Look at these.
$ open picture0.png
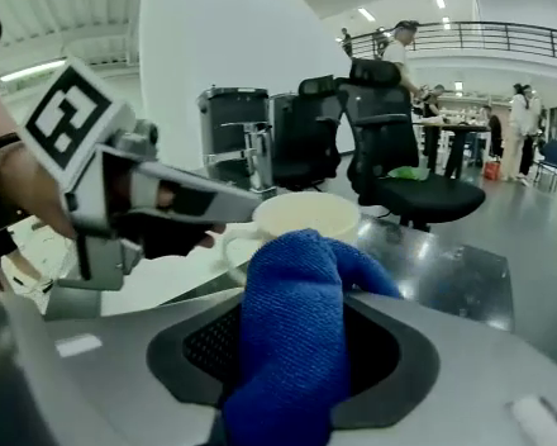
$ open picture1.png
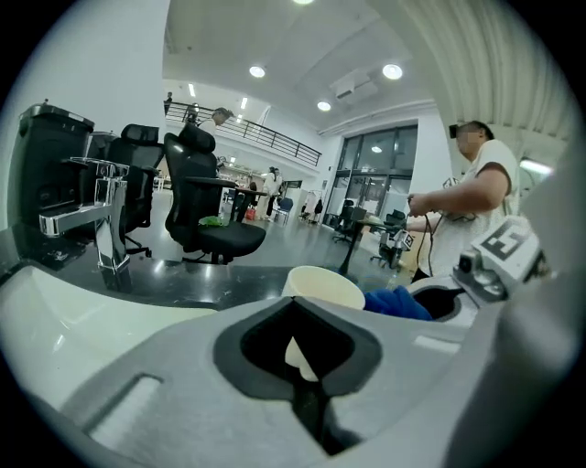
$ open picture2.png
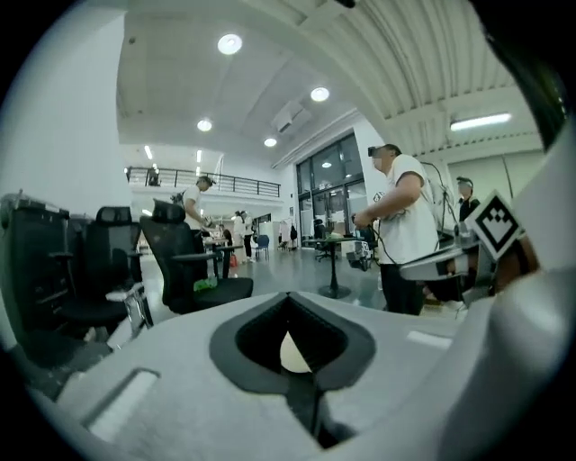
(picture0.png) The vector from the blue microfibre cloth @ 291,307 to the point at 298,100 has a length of 71 inches.
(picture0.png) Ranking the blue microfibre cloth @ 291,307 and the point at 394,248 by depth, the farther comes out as the point at 394,248.
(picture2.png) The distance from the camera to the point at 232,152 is 220 inches.
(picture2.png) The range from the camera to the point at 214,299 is 27 inches.
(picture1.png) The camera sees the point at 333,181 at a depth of 227 inches.
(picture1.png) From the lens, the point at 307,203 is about 238 inches away.
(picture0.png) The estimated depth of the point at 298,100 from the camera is 59 inches.
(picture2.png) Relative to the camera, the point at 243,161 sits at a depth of 240 inches.
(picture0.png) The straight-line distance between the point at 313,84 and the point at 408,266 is 63 inches.
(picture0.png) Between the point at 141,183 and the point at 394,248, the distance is 11 inches.
